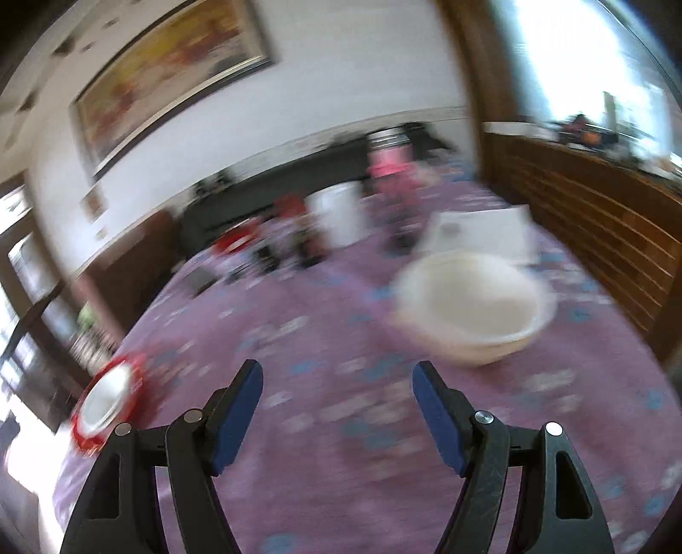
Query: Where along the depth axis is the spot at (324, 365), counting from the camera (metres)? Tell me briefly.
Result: From where the picture was taken, the spot at (324, 365) is about 0.288 m away.
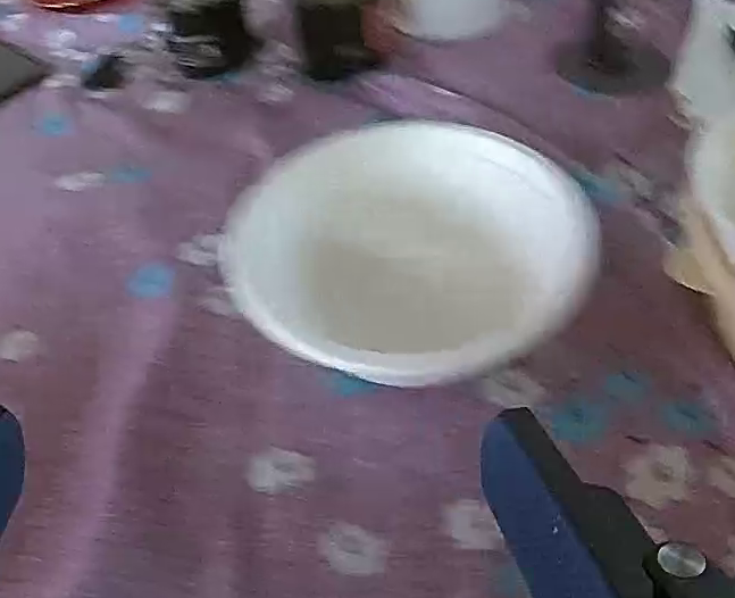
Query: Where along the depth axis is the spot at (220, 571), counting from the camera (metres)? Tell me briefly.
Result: From where the picture was taken, the spot at (220, 571) is about 0.212 m away.
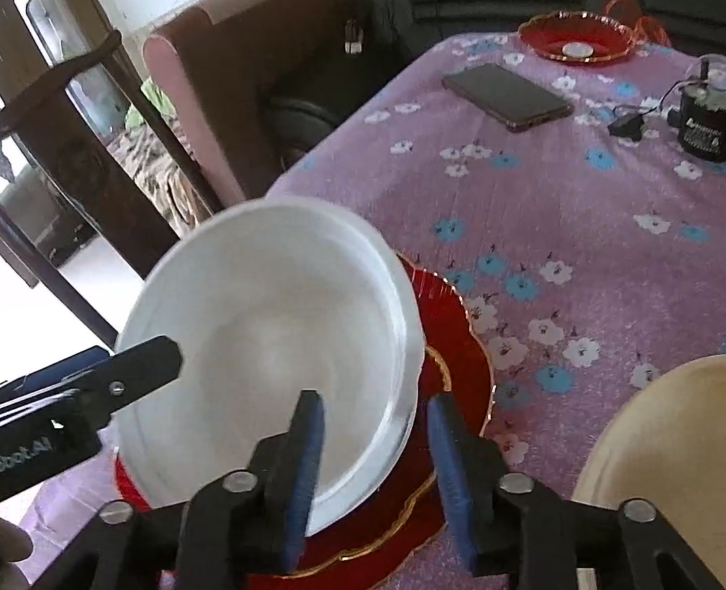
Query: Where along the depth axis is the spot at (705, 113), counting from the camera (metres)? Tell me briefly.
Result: From where the picture was taken, the spot at (705, 113) is about 0.241 m away.
